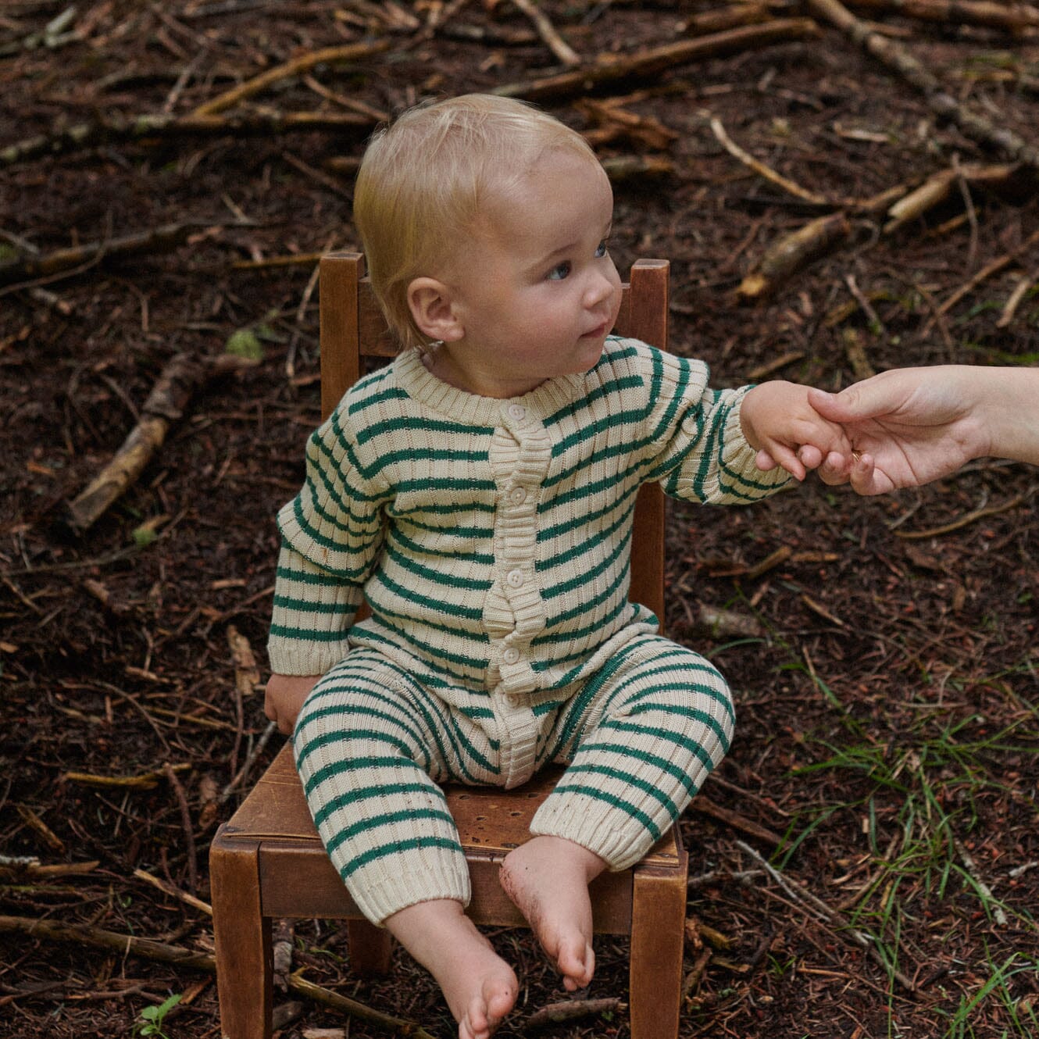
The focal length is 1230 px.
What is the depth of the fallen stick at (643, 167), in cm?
416.8
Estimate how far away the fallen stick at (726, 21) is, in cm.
498.8
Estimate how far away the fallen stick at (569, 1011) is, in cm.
226.4
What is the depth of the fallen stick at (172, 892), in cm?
245.7
